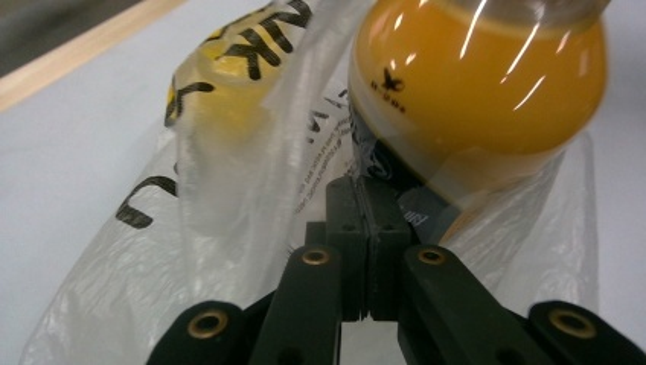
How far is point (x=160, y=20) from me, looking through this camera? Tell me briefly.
The depth at point (x=160, y=20) is 11.9 in.
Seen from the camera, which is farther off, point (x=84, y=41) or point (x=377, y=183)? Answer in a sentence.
Of the two, point (x=84, y=41) and point (x=377, y=183), the farther is point (x=84, y=41).
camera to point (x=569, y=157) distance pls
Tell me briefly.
Point (x=569, y=157) lies at roughly 8.8 in from the camera.
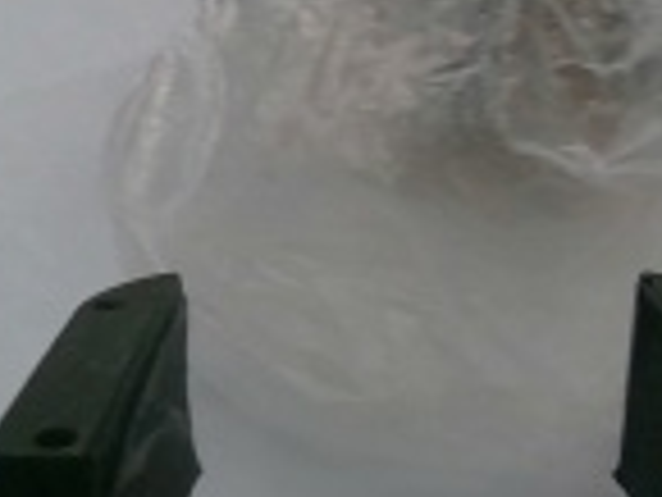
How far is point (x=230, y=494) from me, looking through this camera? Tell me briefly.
The depth at point (x=230, y=494) is 8.3 in.
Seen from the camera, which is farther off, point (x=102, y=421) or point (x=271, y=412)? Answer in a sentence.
Of the two, point (x=102, y=421) and point (x=271, y=412), the farther is point (x=271, y=412).
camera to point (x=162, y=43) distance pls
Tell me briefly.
Point (x=162, y=43) lies at roughly 15.2 in from the camera.
